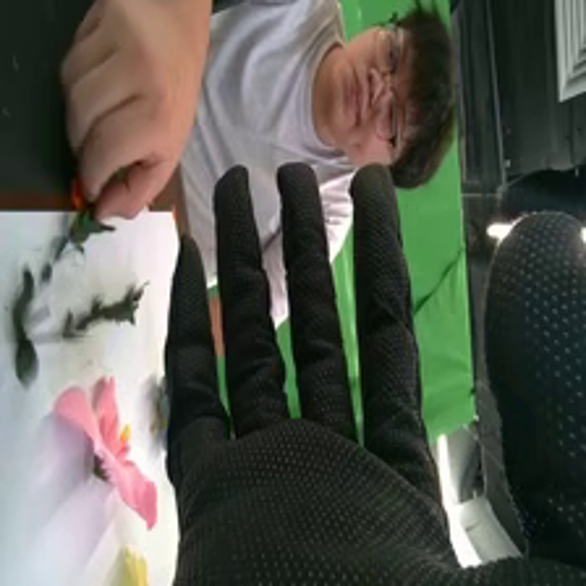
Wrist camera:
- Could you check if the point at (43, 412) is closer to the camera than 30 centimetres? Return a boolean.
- true
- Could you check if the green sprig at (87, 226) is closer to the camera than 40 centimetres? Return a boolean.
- true
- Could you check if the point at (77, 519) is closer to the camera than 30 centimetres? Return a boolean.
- true
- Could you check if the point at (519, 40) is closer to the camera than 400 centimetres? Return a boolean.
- true
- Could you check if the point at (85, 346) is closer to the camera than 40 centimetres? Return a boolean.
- true
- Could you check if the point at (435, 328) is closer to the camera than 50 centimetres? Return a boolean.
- false
